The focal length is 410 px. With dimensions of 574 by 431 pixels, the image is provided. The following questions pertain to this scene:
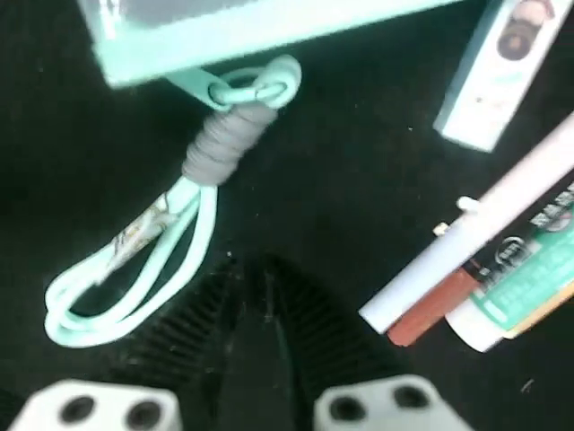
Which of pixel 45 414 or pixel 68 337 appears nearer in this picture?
pixel 45 414

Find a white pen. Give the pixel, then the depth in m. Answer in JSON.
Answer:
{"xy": [475, 224], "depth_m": 0.137}

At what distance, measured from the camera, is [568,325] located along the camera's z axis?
168 mm

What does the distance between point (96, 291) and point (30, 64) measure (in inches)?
3.43

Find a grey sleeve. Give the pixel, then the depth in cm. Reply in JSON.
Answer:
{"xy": [229, 144], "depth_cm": 12.6}

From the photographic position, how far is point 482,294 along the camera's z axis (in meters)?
0.146

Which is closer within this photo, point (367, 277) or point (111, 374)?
point (111, 374)

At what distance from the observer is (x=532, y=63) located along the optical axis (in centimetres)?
11.0

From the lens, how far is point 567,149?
12.6 centimetres

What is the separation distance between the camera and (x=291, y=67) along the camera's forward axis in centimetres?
11.7

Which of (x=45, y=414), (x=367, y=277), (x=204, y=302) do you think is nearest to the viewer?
(x=45, y=414)

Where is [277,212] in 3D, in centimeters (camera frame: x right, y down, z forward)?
(-0.2, 0.1, 14.9)

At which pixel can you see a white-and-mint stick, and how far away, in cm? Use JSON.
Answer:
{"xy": [498, 76], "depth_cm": 11.2}

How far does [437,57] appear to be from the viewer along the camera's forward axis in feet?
0.408

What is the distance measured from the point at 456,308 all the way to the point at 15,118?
0.553ft

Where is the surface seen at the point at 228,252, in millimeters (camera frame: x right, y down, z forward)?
(-21, 17, 156)

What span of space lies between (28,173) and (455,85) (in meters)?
0.146

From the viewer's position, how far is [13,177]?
5.78 inches

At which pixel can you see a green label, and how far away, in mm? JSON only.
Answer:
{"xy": [516, 292], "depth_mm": 140}

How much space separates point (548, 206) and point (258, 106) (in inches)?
3.90

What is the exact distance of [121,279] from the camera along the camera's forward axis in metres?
0.163
